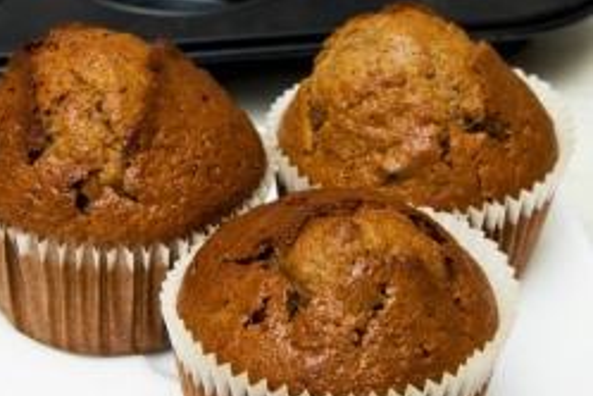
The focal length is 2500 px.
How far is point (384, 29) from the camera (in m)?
0.57
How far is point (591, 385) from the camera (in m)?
0.54
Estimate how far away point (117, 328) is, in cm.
55.8
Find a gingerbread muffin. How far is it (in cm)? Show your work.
Pixel: (339, 347)
Endpoints: (179, 370), (510, 318)
Size in pixels = sqrt((510 - 179)**2 + (370 - 318)**2) = 335 px
True size ~ 6.8 cm
Depth = focal length * true size / size in pixels = 2500 * 6.8 / 335 = 50.7 cm
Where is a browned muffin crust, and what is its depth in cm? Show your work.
Pixel: (336, 297)
Endpoints: (182, 287), (496, 308)
Size in pixels = sqrt((496 - 182)**2 + (308 - 287)**2) = 315 px
True size ~ 6.4 cm
Depth = focal length * true size / size in pixels = 2500 * 6.4 / 315 = 50.8 cm
